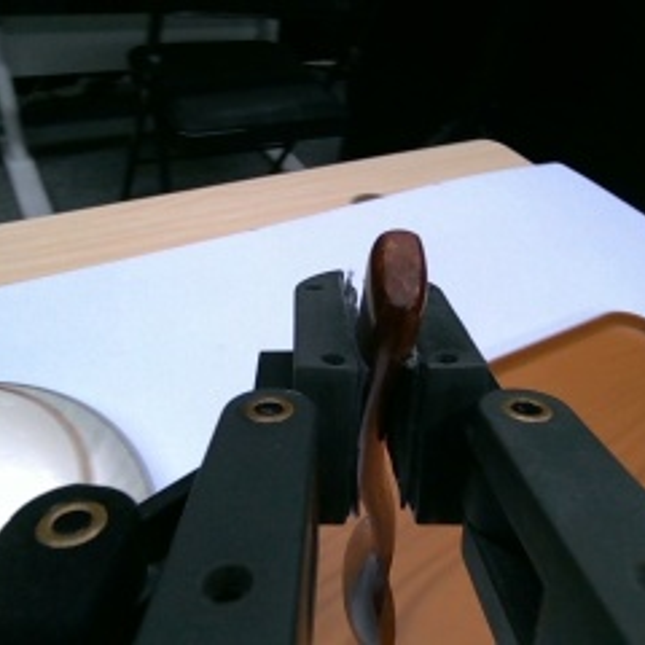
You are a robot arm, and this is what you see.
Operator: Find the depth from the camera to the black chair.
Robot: Measured from the camera, the black chair is 1185 millimeters away.
